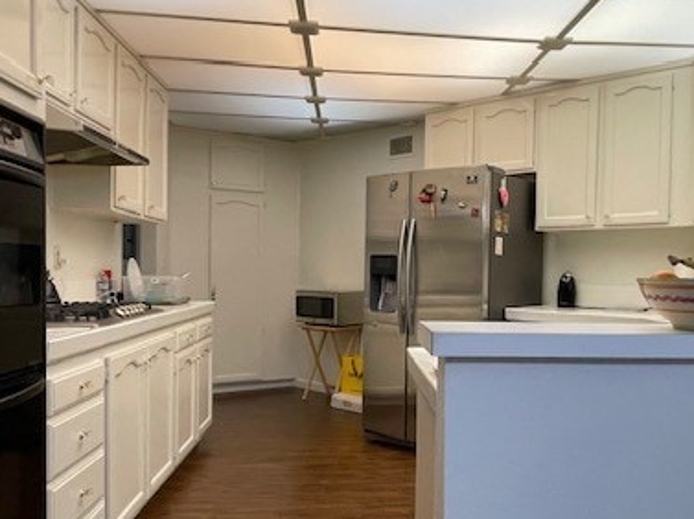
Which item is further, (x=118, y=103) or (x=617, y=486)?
(x=118, y=103)

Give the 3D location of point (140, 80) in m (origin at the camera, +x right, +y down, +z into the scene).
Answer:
(-1.14, -1.00, 3.41)

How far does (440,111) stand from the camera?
4147mm

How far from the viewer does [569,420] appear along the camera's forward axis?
0.75m

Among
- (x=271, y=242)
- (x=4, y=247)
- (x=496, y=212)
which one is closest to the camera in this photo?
(x=4, y=247)

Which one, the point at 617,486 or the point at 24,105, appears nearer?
the point at 617,486

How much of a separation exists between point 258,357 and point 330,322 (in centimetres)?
82

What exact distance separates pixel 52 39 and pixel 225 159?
278 cm

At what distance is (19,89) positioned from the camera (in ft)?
5.26

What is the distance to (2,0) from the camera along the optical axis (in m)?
1.56

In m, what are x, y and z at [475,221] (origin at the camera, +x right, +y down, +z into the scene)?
(0.80, -0.23, 3.46)

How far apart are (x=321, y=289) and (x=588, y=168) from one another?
2.53 m

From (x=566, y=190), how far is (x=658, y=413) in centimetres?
296

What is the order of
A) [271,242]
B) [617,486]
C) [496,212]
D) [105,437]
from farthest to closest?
[271,242] → [496,212] → [105,437] → [617,486]

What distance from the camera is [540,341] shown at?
748 mm

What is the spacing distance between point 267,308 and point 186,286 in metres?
0.73

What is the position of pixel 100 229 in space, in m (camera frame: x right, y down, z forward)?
(-1.40, -0.17, 3.47)

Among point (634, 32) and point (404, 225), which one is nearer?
point (634, 32)

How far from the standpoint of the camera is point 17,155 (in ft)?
5.07

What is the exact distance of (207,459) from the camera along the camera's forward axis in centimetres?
340

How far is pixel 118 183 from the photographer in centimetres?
311

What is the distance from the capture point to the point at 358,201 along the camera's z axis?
508cm

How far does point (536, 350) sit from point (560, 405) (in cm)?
9
